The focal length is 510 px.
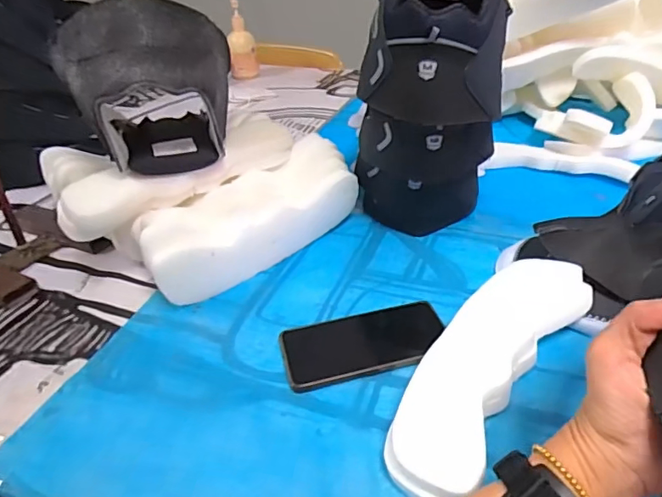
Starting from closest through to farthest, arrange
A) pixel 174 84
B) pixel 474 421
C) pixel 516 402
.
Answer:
pixel 474 421 → pixel 516 402 → pixel 174 84

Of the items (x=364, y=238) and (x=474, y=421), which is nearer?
(x=474, y=421)

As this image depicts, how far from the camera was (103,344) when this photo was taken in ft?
1.765

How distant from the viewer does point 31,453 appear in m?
0.436

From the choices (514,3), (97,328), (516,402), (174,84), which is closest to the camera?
(516,402)

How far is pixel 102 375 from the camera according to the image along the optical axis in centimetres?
49.5

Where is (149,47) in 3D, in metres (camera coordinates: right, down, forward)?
(-0.175, -0.195, 0.506)

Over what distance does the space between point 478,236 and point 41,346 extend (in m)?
0.514

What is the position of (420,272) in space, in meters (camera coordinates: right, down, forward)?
(0.108, 0.028, 0.610)

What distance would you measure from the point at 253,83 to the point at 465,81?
0.825m

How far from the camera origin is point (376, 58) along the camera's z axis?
0.538 metres

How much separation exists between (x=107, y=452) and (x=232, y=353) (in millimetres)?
133

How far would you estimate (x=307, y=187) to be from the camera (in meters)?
0.629

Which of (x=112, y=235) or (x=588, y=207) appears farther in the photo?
(x=588, y=207)

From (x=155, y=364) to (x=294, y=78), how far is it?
94.9 centimetres

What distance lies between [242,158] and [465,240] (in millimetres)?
307

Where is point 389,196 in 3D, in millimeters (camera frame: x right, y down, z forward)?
(76, -67, 655)

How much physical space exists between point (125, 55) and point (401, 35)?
0.877 feet

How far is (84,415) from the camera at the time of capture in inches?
18.16

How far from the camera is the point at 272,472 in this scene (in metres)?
0.404

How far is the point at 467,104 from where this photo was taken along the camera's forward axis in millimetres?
521

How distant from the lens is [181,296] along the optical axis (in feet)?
1.811

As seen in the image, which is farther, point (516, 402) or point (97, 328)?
point (97, 328)
